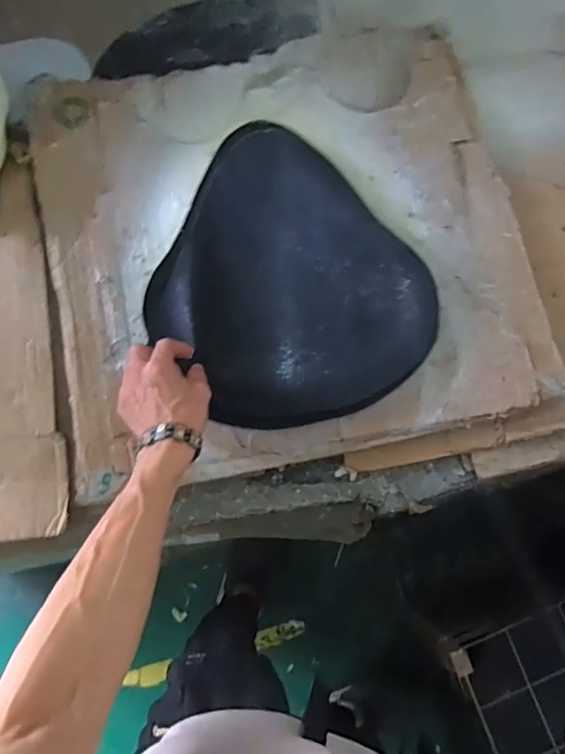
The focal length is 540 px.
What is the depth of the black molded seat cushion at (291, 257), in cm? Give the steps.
Edge pixels: (212, 159), (413, 374)
True size: about 35.9 cm
Size in pixels = sqrt((413 - 212)^2 + (374 - 159)^2) = 294 px
Depth = focal length * true size / size in pixels = 540 * 35.9 / 294 = 65.9 cm
